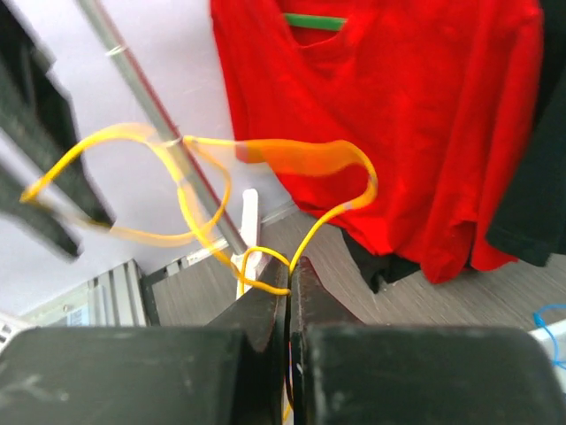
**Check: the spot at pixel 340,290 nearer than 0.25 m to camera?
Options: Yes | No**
No

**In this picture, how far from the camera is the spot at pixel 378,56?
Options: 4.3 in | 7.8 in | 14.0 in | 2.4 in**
14.0 in

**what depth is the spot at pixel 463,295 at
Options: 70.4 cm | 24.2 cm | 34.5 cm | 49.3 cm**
49.3 cm

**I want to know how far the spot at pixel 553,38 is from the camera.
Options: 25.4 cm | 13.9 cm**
25.4 cm

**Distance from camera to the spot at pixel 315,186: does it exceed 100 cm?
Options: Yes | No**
No

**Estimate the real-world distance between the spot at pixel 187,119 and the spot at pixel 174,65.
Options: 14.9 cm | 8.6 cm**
8.6 cm

